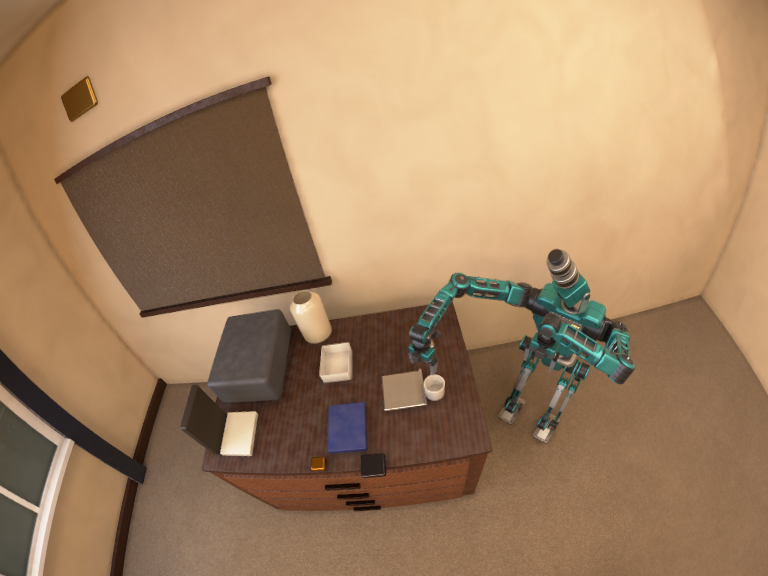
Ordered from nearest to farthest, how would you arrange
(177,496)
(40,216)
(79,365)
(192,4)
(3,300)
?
(192,4) < (3,300) < (40,216) < (79,365) < (177,496)

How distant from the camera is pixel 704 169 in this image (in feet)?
4.96

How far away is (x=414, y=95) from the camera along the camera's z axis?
51.93 inches

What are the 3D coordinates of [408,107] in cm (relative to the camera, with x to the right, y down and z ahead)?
(10.9, -80.0, 135.6)

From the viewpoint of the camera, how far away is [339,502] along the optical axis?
1.58 m

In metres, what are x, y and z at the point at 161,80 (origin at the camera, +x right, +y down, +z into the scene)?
(-1.025, -0.956, 1.119)

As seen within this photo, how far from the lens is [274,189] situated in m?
1.56

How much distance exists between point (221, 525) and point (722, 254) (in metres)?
4.68

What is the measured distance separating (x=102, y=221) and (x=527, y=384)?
3.03 metres

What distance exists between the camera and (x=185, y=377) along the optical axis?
262.9 cm

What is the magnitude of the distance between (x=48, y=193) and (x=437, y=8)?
2.44 m

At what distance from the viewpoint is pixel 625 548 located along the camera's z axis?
1212 millimetres

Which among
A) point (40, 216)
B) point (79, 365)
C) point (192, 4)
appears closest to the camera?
point (192, 4)

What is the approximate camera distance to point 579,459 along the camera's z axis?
1.73 m

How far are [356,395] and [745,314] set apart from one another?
337.1 centimetres

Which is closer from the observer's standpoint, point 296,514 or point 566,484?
point 566,484

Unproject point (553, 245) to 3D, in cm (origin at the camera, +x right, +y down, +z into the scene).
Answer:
(105.2, -26.4, 191.6)

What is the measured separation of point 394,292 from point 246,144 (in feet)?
3.97

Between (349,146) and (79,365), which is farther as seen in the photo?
(79,365)

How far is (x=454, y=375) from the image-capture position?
4.788 ft

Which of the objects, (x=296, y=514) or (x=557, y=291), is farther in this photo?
(x=296, y=514)

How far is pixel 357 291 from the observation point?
2.07m

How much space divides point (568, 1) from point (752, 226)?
8.098 feet
